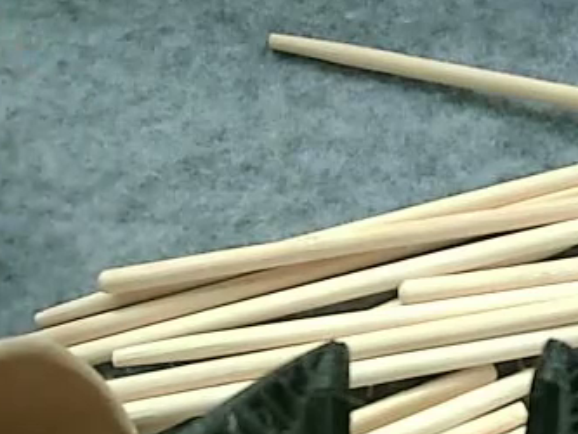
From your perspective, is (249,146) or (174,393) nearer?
(174,393)

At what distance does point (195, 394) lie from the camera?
175mm

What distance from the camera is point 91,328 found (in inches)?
7.42

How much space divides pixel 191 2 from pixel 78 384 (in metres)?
0.124

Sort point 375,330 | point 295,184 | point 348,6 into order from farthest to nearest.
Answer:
1. point 348,6
2. point 295,184
3. point 375,330

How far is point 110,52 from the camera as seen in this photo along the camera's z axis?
23.2 centimetres

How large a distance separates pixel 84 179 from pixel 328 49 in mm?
73

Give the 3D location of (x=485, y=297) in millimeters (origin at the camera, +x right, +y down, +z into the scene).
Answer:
(44, 18, 171)

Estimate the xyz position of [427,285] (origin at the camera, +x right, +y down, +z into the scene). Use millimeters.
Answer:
(31, 15, 174)

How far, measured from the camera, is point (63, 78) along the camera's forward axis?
23.1 centimetres

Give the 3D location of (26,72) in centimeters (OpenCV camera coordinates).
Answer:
(-7.3, -4.1, 23.5)

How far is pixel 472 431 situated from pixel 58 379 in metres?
0.083

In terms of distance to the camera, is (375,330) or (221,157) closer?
(375,330)

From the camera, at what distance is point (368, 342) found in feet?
0.556

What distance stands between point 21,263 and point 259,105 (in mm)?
72

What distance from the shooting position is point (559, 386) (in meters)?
0.108

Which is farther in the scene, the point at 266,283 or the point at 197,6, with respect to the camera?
the point at 197,6

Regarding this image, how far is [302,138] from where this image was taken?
0.207m

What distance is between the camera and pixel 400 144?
200mm

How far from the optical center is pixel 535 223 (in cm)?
17.6

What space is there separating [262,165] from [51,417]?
7.9 centimetres

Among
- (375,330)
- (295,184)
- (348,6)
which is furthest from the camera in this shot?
(348,6)

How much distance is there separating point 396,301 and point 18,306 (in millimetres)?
92
